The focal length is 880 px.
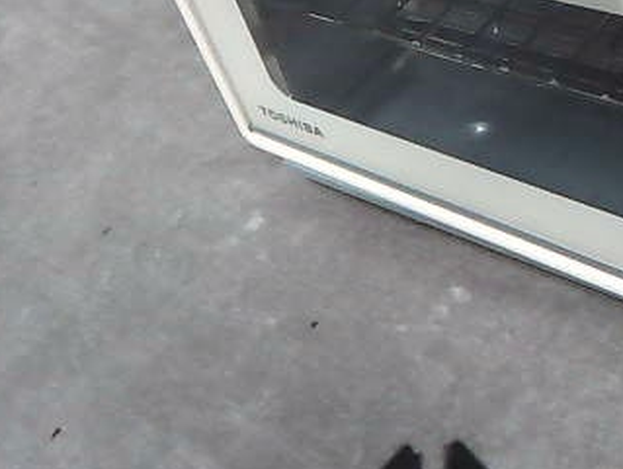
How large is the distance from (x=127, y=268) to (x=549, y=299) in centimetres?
21.7

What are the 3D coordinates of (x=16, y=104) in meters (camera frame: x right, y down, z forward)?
(-0.187, -0.083, 0.600)

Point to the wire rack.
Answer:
[569, 45]

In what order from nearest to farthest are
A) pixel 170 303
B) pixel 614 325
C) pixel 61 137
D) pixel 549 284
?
pixel 614 325 → pixel 549 284 → pixel 170 303 → pixel 61 137

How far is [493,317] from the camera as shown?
378 millimetres

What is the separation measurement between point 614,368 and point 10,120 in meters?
0.415

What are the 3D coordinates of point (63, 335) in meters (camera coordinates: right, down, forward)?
(-0.119, 0.049, 0.447)

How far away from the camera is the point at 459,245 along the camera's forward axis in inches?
16.23

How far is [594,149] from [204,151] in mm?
230

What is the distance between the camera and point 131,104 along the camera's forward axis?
565mm

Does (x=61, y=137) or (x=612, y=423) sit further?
(x=61, y=137)

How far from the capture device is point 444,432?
0.348 m

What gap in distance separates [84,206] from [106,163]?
0.112 ft

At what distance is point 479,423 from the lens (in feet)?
1.133

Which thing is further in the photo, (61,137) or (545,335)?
(61,137)

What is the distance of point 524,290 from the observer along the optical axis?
0.383 meters

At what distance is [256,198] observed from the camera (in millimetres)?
475

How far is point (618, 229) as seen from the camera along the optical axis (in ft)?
1.030
